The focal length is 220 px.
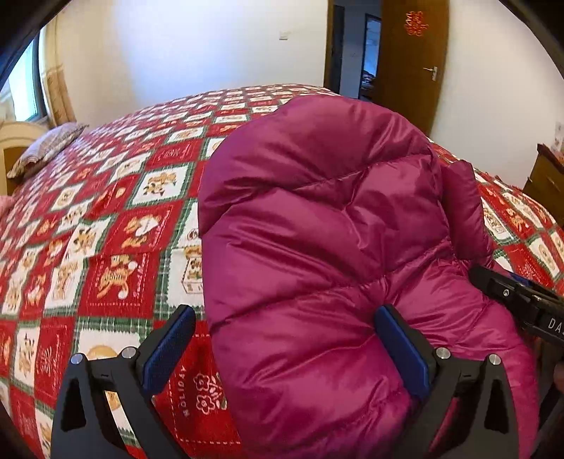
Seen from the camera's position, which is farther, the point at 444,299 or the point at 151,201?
the point at 151,201

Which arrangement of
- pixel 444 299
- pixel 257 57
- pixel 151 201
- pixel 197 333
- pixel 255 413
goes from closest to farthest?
pixel 255 413 < pixel 444 299 < pixel 197 333 < pixel 151 201 < pixel 257 57

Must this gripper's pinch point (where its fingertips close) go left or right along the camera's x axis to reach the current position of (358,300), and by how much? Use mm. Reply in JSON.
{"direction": "right", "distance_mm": 38}

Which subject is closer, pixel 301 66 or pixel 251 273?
pixel 251 273

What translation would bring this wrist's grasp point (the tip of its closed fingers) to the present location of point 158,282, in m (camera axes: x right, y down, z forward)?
(-0.103, -0.002, 0.025)

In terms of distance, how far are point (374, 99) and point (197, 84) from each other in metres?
2.090

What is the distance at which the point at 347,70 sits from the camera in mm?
2928

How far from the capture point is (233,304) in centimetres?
9.6

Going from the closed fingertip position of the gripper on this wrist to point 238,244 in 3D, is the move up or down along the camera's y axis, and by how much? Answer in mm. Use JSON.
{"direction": "up", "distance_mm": 34}

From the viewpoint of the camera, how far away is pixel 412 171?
11.6 cm

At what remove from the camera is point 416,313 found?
0.099 m

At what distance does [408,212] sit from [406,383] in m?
0.093

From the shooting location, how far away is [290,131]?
0.378 feet

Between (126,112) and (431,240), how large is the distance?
2406 mm

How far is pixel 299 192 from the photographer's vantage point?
11.9 cm

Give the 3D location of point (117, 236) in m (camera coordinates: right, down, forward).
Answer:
(-0.187, -0.008, 0.191)

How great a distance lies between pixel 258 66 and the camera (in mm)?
1523

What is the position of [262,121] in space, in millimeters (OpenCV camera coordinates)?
(-14, -78, 123)

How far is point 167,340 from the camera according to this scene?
0.076 metres

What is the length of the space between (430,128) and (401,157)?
2.251 meters

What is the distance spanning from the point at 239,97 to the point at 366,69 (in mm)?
3989

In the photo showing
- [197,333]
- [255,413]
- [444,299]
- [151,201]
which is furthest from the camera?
[151,201]

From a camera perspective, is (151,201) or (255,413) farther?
(151,201)

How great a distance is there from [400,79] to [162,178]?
8.394ft

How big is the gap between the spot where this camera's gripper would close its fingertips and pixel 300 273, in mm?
37

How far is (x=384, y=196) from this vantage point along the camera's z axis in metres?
0.113

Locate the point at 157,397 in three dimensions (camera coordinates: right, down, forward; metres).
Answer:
(-0.080, 0.097, 0.094)
